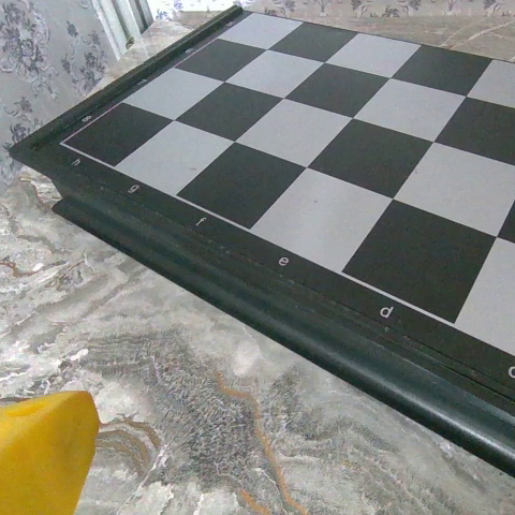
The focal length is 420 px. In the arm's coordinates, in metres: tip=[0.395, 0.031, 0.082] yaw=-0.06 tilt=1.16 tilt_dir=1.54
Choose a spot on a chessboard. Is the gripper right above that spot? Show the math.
Chessboard: pixel (436, 197)
Spot straight below the gripper: (318, 485)
Gap right in the image ~ 0.050 m
Gap up in the image ~ 0.089 m
Image right, in the arm's axes = (cos(yaw), sin(yaw)) = (cos(-0.06), sin(-0.06)) = (0.998, -0.060)
Image up, in the arm's axes = (-sin(yaw), cos(yaw)) = (0.060, 0.998)
Move = gap right * image right + gap up * image up = 0.050 * (0.998, -0.060) + 0.089 * (0.060, 0.998) = (0.055, 0.086) m
New position = tip + move = (0.395, 0.031) + (0.055, 0.086) = (0.450, 0.117) m
Distance to move = sqrt(0.055**2 + 0.086**2) = 0.102 m
Lined up (within 0.02 m)? 0.102 >= 0.02, so no
